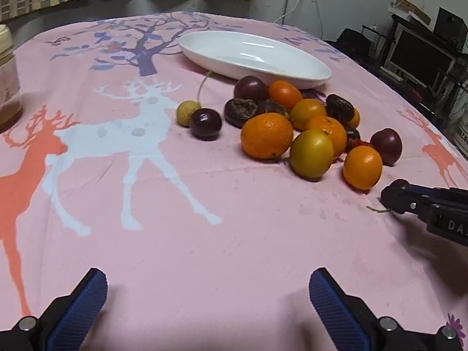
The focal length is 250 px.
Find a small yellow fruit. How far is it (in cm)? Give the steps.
Pixel: (186, 109)
Opposite edges: (178, 123), (193, 100)
Size in the image = √((193 − 178)² + (123 − 100)²) = 27 px
Actual size ≈ 2.6 cm
Depth = focal length × actual size / size in the image = 250 × 2.6 / 27 = 24.1 cm
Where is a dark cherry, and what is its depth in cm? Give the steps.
Pixel: (205, 120)
Opposite edges: (204, 139), (207, 108)
Size in the image = √((207 − 204)² + (139 − 108)²) = 31 px
Actual size ≈ 2.8 cm
Depth = focal length × actual size / size in the image = 250 × 2.8 / 31 = 22.6 cm
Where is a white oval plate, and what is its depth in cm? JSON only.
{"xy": [234, 55], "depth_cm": 40.2}
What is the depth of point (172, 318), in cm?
11.9
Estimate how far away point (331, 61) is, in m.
0.478
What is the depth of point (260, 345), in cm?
11.2
